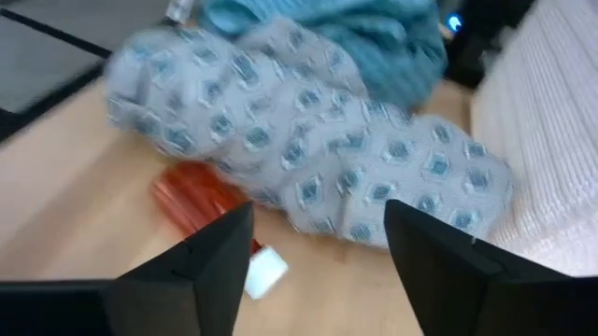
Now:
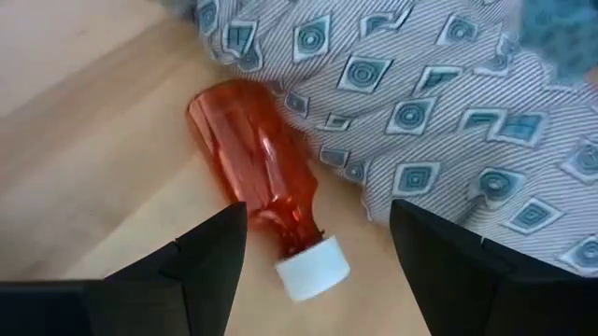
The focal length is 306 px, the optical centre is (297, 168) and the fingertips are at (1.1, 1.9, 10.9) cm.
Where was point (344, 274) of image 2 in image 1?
[282, 268]
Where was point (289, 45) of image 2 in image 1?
[209, 132]
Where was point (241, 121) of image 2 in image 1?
[192, 190]
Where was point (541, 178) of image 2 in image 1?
[374, 167]
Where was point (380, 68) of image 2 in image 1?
[267, 131]
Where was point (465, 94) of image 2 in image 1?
[320, 132]
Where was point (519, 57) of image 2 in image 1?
[348, 102]
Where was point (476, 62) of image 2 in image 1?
[321, 111]
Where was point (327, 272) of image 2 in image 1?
[270, 269]
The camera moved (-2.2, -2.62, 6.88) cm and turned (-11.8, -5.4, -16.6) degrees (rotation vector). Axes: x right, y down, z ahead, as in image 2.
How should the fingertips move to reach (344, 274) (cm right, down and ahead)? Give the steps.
In image 1: (282, 268)
Lens distortion: small
Corrected for the turn = (282, 268) rotated by (11.8, 5.4, 16.6) degrees = (293, 198)
Parallax in y = 198 - 274 = -76 px
Pixels from centre = 198 - 168 = 30 px
Depth = (focal length * move down - pixels from centre * move ahead) / parallax = (306 * (-2.62) - 30 * 6.88) / (-76) = (-801.72 - 206.4) / (-76) = -1008.12 / (-76) = 13.3 cm
Right of the camera = (x - centre x) * depth / focal length = (344 - 297) * 13.3 / 306 = 2.0 cm
Down from the camera = (y - centre y) * depth / focal length = (274 - 168) * 13.3 / 306 = 4.6 cm
From the fingertips = (right, down, depth) - fingertips = (2.0, 4.6, 13.3) - (1.1, 1.9, 10.9) = (0.9, 2.7, 2.4) cm
Would the fingertips close on that exact spot? no
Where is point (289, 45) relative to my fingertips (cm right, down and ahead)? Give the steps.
In image 1: (209, 132)
Lens distortion: small
Corrected for the turn = (209, 132) rotated by (11.8, 5.4, 16.6) degrees = (259, 47)
Parallax in x = 259 - 289 = -30 px
Pixels from centre = 259 - 297 = -38 px
Depth = (focal length * move right - pixels from centre * move ahead) / parallax = (306 * (-2.2) - (-38) * 6.88) / (-30) = (-673.2 - (-261.44)) / (-30) = -411.76 / (-30) = 13.7 cm
Right of the camera = (x - centre x) * depth / focal length = (289 - 297) * 13.7 / 306 = -0.4 cm
Down from the camera = (y - centre y) * depth / focal length = (45 - 168) * 13.7 / 306 = -5.5 cm
From the fingertips = (right, down, depth) - fingertips = (-0.4, -5.5, 13.7) - (1.1, 1.9, 10.9) = (-1.5, -7.4, 2.8) cm
Would the fingertips close on that exact spot? no
